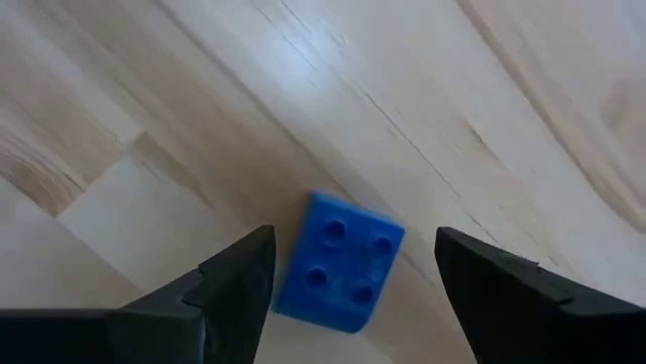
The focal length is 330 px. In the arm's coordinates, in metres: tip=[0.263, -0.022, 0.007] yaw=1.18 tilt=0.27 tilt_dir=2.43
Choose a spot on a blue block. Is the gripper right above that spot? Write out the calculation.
Blue block: at (348, 244)
Where the gripper would land: (360, 239)
Gap right in the image ≈ -0.004 m
Gap up in the image ≈ -0.001 m
Image right, in the arm's axes = (cos(yaw), sin(yaw)) = (cos(1.18), sin(1.18)) = (0.381, 0.925)
Image up, in the arm's axes = (-sin(yaw), cos(yaw)) = (-0.925, 0.381)
Move = gap right × image right + gap up × image up = -0.004 × (0.381, 0.925) + (-0.001) × (-0.925, 0.381) = (-0.001, -0.004) m
New position = tip + move = (0.263, -0.022) + (-0.001, -0.004) = (0.262, -0.026) m
Distance to move = √((-0.001)² + (-0.004)²) = 0.004 m
Lined up (within 0.02 m)? 0.004 < 0.02, so yes
